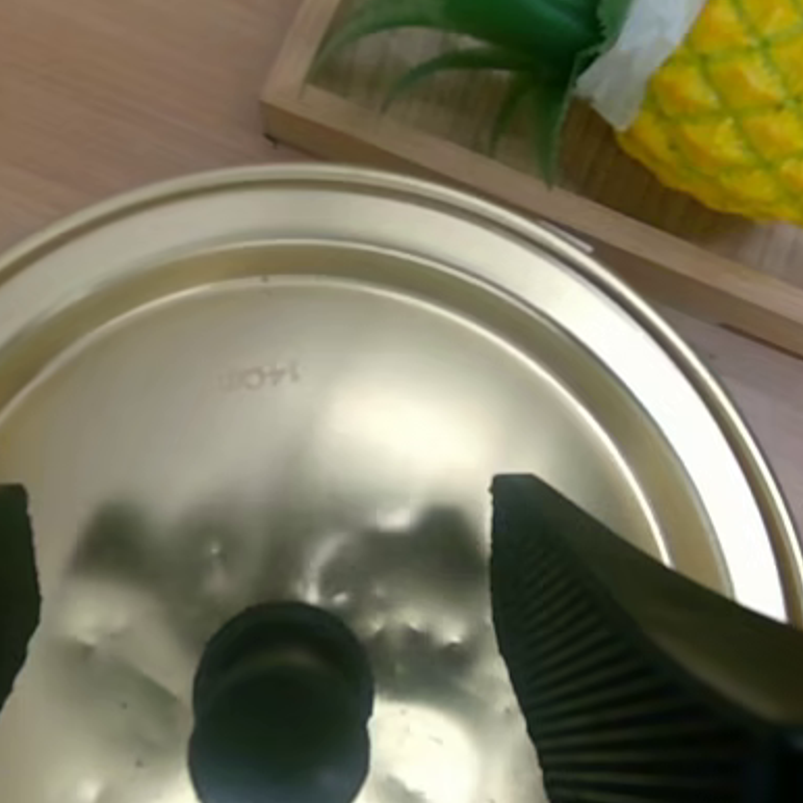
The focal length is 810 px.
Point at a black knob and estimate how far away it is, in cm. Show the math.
Location: (281, 708)
Edge pixels: (194, 716), (371, 716)
Span in the image = 371 - 194 = 177 px
Actual span ≈ 2.4 cm
Distance from the camera = focal length * actual span / span in the image = 810 * 2.4 / 177 = 11.0 cm
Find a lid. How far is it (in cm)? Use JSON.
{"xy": [302, 458], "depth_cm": 13.6}
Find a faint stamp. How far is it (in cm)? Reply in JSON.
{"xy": [256, 379], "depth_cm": 13.8}
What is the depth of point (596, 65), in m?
0.167
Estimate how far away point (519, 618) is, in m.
0.107
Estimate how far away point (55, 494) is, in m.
0.136
